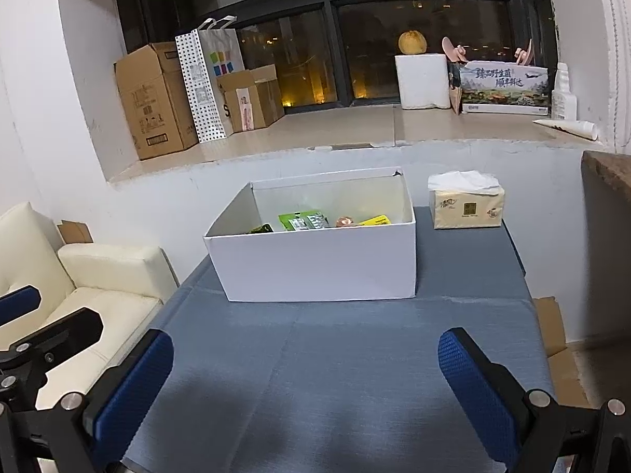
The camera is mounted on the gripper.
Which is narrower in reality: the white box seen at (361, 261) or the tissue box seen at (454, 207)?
the tissue box

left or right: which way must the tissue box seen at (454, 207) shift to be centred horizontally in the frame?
left

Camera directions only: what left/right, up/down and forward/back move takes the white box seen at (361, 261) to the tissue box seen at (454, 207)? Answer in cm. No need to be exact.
right by 19 centimeters, up by 8 centimeters, forward by 12 centimeters

